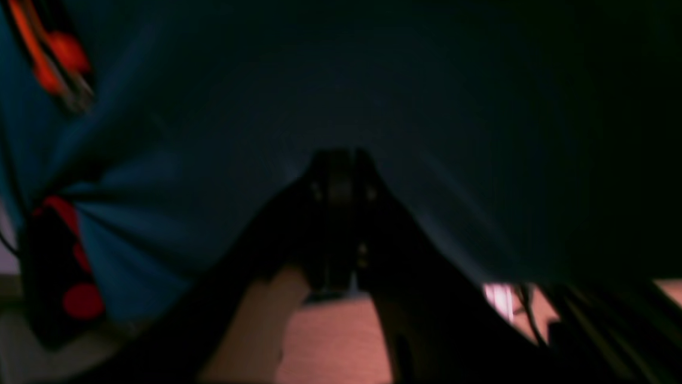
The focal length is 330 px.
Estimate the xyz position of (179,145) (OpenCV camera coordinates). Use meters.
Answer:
(-0.088, -0.025, 0.176)

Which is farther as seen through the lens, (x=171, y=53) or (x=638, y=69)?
(x=171, y=53)

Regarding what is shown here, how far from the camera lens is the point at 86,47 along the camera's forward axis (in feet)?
0.59

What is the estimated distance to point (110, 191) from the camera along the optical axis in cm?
19.6

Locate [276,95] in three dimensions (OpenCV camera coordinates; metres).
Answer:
(-0.031, -0.046, 0.157)

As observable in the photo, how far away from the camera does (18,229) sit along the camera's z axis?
0.21 metres

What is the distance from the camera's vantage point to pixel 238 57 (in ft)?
0.52

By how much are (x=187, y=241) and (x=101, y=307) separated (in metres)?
0.06

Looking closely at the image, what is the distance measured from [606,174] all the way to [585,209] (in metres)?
0.02

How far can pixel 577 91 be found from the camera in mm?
123

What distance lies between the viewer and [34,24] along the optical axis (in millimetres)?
174

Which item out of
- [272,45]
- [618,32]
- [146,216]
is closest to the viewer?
[618,32]

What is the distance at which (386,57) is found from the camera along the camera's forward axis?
0.14m

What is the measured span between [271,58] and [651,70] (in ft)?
0.49

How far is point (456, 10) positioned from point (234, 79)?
0.10 meters

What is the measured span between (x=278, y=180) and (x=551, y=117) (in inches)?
4.83

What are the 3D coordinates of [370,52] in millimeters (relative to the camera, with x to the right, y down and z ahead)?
(13, -60, 142)

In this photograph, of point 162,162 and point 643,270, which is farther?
point 162,162

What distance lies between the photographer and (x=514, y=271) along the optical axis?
14.3 cm

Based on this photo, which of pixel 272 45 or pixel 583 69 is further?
pixel 272 45

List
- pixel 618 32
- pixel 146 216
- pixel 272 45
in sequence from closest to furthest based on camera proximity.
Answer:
pixel 618 32 < pixel 272 45 < pixel 146 216

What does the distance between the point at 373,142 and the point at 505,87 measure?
0.06m

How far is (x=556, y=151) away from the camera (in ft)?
0.42
